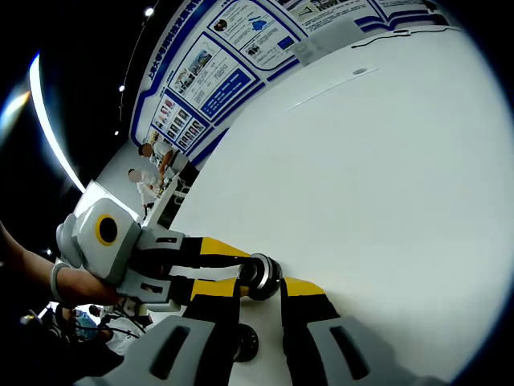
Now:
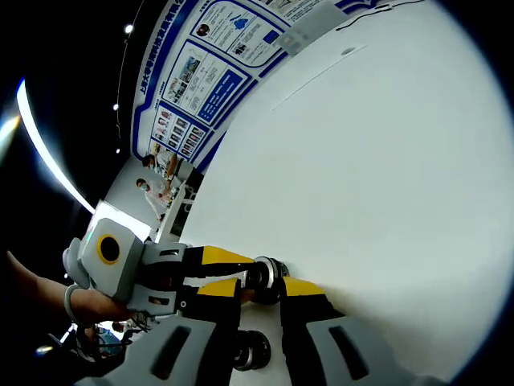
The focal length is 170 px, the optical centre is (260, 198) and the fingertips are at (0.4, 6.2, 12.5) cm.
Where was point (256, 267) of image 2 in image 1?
[252, 262]
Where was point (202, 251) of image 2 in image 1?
[201, 241]
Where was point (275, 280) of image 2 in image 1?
[270, 277]
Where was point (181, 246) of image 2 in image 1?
[180, 235]
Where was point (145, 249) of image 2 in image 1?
[142, 234]
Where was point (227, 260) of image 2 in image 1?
[225, 252]
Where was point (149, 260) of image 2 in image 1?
[145, 245]
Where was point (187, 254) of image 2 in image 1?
[185, 243]
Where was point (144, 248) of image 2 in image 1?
[141, 233]
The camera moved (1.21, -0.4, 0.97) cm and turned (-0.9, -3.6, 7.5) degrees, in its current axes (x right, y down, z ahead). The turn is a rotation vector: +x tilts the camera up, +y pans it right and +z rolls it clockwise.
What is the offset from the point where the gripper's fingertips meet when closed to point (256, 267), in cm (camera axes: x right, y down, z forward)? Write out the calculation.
Match in image 1: (252, 262)
Lens distortion: small
Corrected for the turn = (252, 262) rotated by (0.9, 3.6, -7.5) degrees = (271, 259)
Shift in x = 271 - 256 = 15 px
Pixels from centre = 271 - 260 = 11 px
Depth = (focal length * move right - pixels from centre * move ahead) / shift = (170 * 1.21 - 11 * 0.97) / 15 = (205.7 - 10.67) / 15 = 195.03 / 15 = 13.0 cm
Right of the camera: about -0.3 cm
Down from the camera: about 5.5 cm
Offset = (right, down, depth) - fingertips = (-0.3, 5.5, 13.0) - (0.4, 6.2, 12.5) = (-0.7, -0.7, 0.5) cm
Would the fingertips close on that exact spot? yes
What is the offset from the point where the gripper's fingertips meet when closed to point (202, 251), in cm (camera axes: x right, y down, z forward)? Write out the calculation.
Match in image 1: (201, 241)
Lens distortion: small
Corrected for the turn = (201, 241) rotated by (0.9, 3.6, -7.5) degrees = (219, 244)
Shift in x = 219 - 202 = 17 px
Pixels from centre = 219 - 260 = -41 px
Depth = (focal length * move right - pixels from centre * move ahead) / shift = (170 * 1.21 - (-41) * 0.97) / 17 = (205.7 - (-39.77)) / 17 = 245.47 / 17 = 14.4 cm
Right of the camera: about -5.3 cm
Down from the camera: about 4.8 cm
Offset = (right, down, depth) - fingertips = (-5.3, 4.8, 14.4) - (0.4, 6.2, 12.5) = (-5.7, -1.4, 1.9) cm
Would the fingertips close on that exact spot? no
